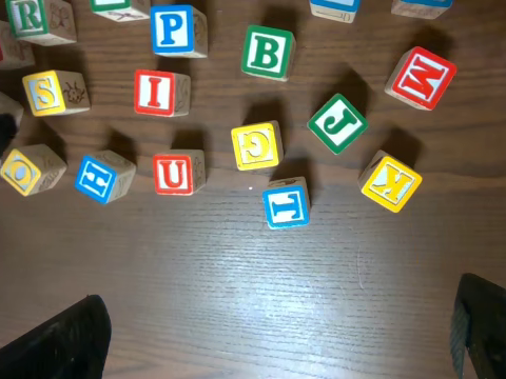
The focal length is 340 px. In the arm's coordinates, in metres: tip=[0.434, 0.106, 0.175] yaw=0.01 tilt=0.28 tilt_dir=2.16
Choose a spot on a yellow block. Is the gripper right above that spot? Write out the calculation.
Yellow block: at (393, 182)
Going straight down, the gripper lands at: (304, 196)
Gap right in the picture: about 0.059 m
Gap up in the picture: about 0.011 m
Picture right, in the arm's axes = (cos(yaw), sin(yaw)) = (cos(0.01), sin(0.01)) = (1.000, 0.010)
Picture up, in the arm's axes = (-sin(yaw), cos(yaw)) = (-0.010, 1.000)
Move = gap right * picture right + gap up * picture up = 0.059 * (1.000, 0.010) + 0.011 * (-0.010, 1.000) = (0.059, 0.012) m
Target = tip + move = (0.434, 0.106) + (0.059, 0.012) = (0.493, 0.118) m
Length of the move = sqrt(0.059^2 + 0.012^2) = 0.060 m
Lined up (within 0.02 m)? 0.060 >= 0.02, so no
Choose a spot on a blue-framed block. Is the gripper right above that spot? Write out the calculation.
Blue-framed block: at (171, 48)
Going straight down, the gripper lands at: (304, 196)
Gap right in the picture: about -0.093 m
Gap up in the picture: about 0.100 m
Picture right, in the arm's axes = (cos(yaw), sin(yaw)) = (cos(0.01), sin(0.01)) = (1.000, 0.010)
Picture up, in the arm's axes = (-sin(yaw), cos(yaw)) = (-0.010, 1.000)
Move = gap right * picture right + gap up * picture up = -0.093 * (1.000, 0.010) + 0.100 * (-0.010, 1.000) = (-0.094, 0.099) m
Target = tip + move = (0.434, 0.106) + (-0.094, 0.099) = (0.340, 0.205) m
Length of the move = sqrt((-0.094)^2 + 0.099^2) = 0.137 m
Lined up (within 0.02 m)? 0.137 >= 0.02, so no
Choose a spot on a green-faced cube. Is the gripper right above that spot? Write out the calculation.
Green-faced cube: at (269, 42)
Going straight down, the gripper lands at: (304, 196)
Gap right in the picture: about -0.025 m
Gap up in the picture: about 0.102 m
Picture right, in the arm's axes = (cos(yaw), sin(yaw)) = (cos(0.01), sin(0.01)) = (1.000, 0.010)
Picture up, in the arm's axes = (-sin(yaw), cos(yaw)) = (-0.010, 1.000)
Move = gap right * picture right + gap up * picture up = -0.025 * (1.000, 0.010) + 0.102 * (-0.010, 1.000) = (-0.026, 0.102) m
Target = tip + move = (0.434, 0.106) + (-0.026, 0.102) = (0.408, 0.208) m
Length of the move = sqrt((-0.026)^2 + 0.102^2) = 0.105 m
Lined up (within 0.02 m)? 0.105 >= 0.02, so no
